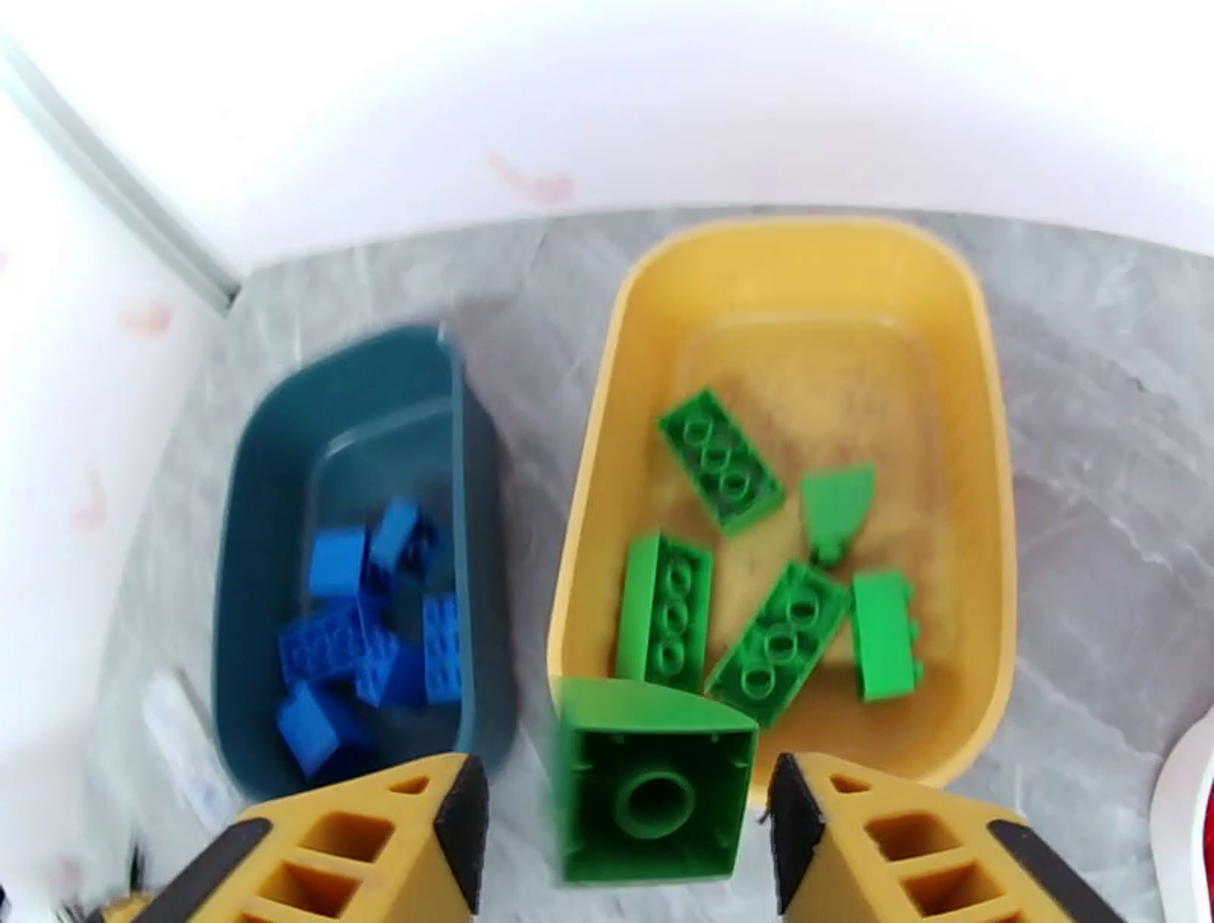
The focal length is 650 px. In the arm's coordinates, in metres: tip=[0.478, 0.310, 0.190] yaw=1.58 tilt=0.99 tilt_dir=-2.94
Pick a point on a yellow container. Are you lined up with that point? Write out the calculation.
Yellow container: pixel (841, 331)
Where the gripper would land if it went straight down: (752, 775)
Gap right in the image ≈ 0.065 m
Gap up in the image ≈ 0.207 m
Image right, in the arm's axes = (cos(yaw), sin(yaw)) = (cos(1.58), sin(1.58)) = (-0.009, 1.000)
Image up, in the arm's axes = (-sin(yaw), cos(yaw)) = (-1.000, -0.009)
Move = gap right × image right + gap up × image up = 0.065 × (-0.009, 1.000) + 0.207 × (-1.000, -0.009) = (-0.208, 0.063) m
Target = tip + move = (0.478, 0.310) + (-0.208, 0.063) = (0.270, 0.373) m
Distance to move = √((-0.208)² + 0.063²) = 0.217 m
Lined up (within 0.02 m)? 0.217 ≥ 0.02, so no
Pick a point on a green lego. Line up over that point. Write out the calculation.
Green lego: pixel (735, 481)
Where the gripper would land if it went straight down: (752, 775)
Gap right in the image ≈ 0.003 m
Gap up in the image ≈ 0.125 m
Image right, in the arm's axes = (cos(yaw), sin(yaw)) = (cos(1.58), sin(1.58)) = (-0.009, 1.000)
Image up, in the arm's axes = (-sin(yaw), cos(yaw)) = (-1.000, -0.009)
Move = gap right × image right + gap up × image up = 0.003 × (-0.009, 1.000) + 0.125 × (-1.000, -0.009) = (-0.125, 0.002) m
Target = tip + move = (0.478, 0.310) + (-0.125, 0.002) = (0.353, 0.312) m
Distance to move = √((-0.125)² + 0.002²) = 0.125 m
Lined up already (within 0.02 m)? 0.125 ≥ 0.02, so no
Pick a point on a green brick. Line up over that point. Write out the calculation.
Green brick: pixel (782, 645)
Where the gripper would land if it went straight down: (752, 775)
Gap right in the image ≈ 0.016 m
Gap up in the image ≈ 0.051 m
Image right, in the arm's axes = (cos(yaw), sin(yaw)) = (cos(1.58), sin(1.58)) = (-0.009, 1.000)
Image up, in the arm's axes = (-sin(yaw), cos(yaw)) = (-1.000, -0.009)
Move = gap right × image right + gap up × image up = 0.016 × (-0.009, 1.000) + 0.051 × (-1.000, -0.009) = (-0.051, 0.016) m
Target = tip + move = (0.478, 0.310) + (-0.051, 0.016) = (0.427, 0.326) m
Distance to move = √((-0.051)² + 0.016²) = 0.053 m
Lined up already (within 0.02 m)? 0.053 ≥ 0.02, so no
